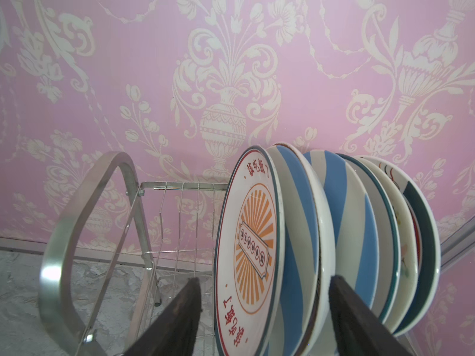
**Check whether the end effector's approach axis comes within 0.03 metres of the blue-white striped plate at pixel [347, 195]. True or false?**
False

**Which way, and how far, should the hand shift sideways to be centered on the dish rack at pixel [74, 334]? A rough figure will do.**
Left: 0.14 metres

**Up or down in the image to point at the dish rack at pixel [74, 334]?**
Down

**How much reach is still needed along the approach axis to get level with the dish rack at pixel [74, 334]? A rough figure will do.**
0.02 metres

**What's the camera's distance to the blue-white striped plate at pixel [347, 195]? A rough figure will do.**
0.18 metres

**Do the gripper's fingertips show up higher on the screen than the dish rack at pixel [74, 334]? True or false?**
True

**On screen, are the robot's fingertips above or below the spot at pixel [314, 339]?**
Above

